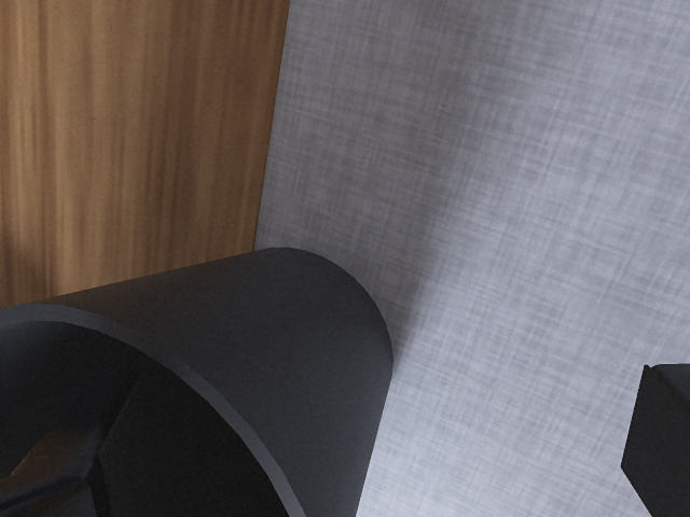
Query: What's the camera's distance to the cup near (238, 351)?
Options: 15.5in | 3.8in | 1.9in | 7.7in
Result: 3.8in
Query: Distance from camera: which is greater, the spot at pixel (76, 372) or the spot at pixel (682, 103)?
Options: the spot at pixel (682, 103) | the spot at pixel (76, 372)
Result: the spot at pixel (76, 372)
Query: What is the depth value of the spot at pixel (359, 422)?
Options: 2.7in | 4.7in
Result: 4.7in
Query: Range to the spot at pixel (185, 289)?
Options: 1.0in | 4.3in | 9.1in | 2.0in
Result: 4.3in
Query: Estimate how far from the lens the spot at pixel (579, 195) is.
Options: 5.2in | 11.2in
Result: 5.2in
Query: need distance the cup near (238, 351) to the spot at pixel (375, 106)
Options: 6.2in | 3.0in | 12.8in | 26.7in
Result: 3.0in
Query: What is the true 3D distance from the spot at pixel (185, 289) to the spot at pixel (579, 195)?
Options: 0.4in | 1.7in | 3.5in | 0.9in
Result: 3.5in
